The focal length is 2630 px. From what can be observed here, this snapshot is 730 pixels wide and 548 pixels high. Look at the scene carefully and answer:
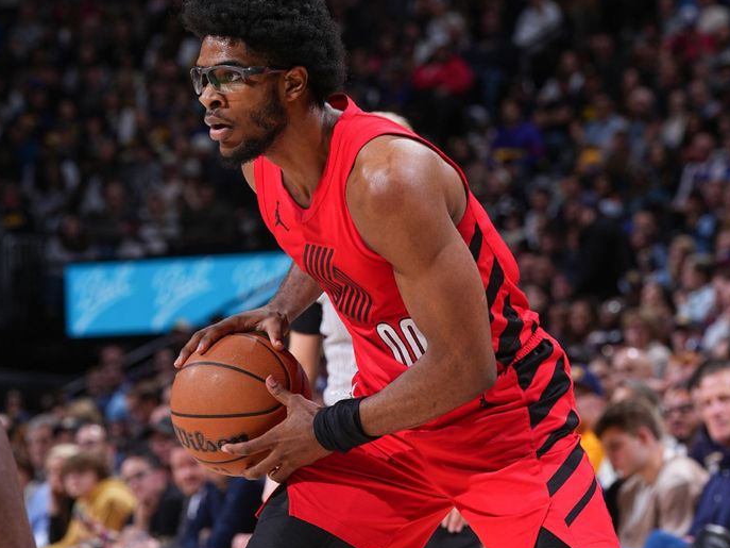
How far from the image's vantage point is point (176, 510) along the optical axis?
587 inches

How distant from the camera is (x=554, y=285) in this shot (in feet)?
68.9

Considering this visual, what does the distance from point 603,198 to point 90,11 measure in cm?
1462

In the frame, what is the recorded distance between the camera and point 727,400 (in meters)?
11.1

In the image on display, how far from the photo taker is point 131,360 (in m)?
26.5

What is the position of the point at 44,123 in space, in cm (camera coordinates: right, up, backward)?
(-410, 191, -3349)

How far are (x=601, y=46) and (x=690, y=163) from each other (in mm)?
4423

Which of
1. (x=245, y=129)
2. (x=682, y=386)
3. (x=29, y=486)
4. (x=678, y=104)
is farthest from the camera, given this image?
(x=678, y=104)

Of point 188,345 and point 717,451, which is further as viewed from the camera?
point 717,451

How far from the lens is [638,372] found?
1486cm

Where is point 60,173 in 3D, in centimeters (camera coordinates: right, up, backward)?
(-370, 121, -3182)

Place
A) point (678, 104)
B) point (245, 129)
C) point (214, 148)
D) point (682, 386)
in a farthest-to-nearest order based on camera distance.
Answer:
1. point (214, 148)
2. point (678, 104)
3. point (682, 386)
4. point (245, 129)

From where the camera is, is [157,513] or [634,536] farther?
[157,513]

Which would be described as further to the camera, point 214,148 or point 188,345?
point 214,148

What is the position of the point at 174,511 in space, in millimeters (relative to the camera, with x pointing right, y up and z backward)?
(-1081, -1346, -14919)

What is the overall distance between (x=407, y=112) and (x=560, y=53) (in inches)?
98.8

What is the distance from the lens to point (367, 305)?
253 inches

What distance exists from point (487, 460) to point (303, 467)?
480 millimetres

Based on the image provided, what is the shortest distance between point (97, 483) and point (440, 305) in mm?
10115

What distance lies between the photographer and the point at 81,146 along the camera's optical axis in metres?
32.1

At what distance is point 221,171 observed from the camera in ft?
93.3

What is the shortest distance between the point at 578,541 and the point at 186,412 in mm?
1072

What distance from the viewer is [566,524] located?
6.23m
